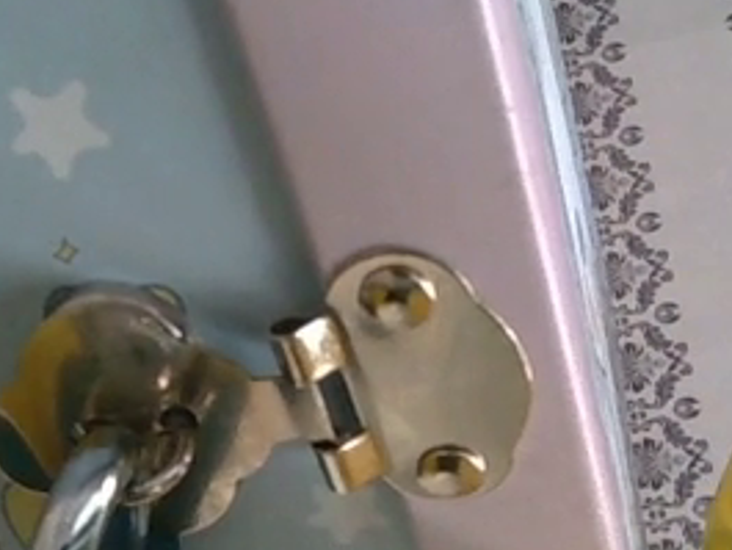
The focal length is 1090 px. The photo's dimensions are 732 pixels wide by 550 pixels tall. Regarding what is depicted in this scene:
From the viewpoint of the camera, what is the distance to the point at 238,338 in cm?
7.9

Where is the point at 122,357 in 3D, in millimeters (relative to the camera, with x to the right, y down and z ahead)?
(-18, 6, 79)

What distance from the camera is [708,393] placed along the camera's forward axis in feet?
2.20

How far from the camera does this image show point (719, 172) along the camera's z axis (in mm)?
706

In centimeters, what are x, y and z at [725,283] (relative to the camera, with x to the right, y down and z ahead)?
(21.5, 0.6, 68.6)

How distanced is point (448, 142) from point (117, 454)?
1.27 inches

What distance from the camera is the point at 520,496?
8.3 centimetres

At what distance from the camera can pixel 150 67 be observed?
0.07 m

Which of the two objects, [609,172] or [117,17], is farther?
[609,172]

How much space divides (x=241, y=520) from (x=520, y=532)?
0.074 feet

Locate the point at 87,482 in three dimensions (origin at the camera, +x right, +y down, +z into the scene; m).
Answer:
(-0.019, 0.014, 0.072)

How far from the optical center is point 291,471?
85mm

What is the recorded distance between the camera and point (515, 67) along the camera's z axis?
6.6 centimetres

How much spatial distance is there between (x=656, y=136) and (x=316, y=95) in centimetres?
68.7

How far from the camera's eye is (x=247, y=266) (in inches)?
2.98

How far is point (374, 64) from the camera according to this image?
65 mm

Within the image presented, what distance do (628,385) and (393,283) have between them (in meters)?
0.63

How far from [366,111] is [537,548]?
40 mm
